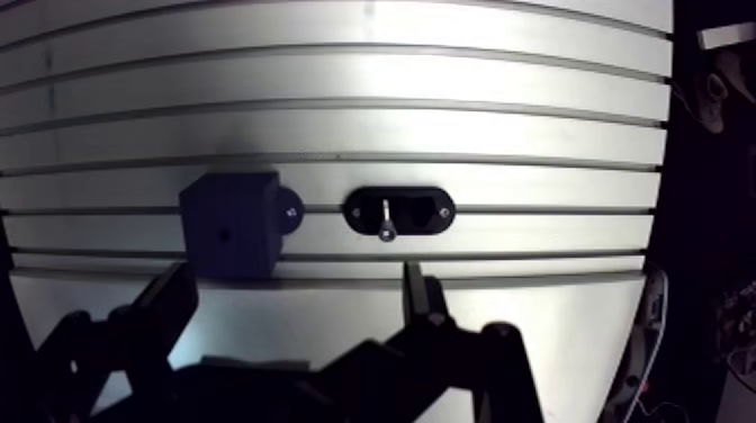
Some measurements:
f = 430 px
Measure the black oval holder for me, longest side. [m]
=> Roughly 0.106 m at its longest.
Teleop here, how wide is the black oval holder so I can set the jaws (m)?
=> It's about 0.046 m across.
From this vantage point, how far off is the black oval holder (m)?
=> 0.378 m, roughly.
How far off is the dark blue block at (231, 222) from the table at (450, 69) (m)?
=> approx 0.232 m
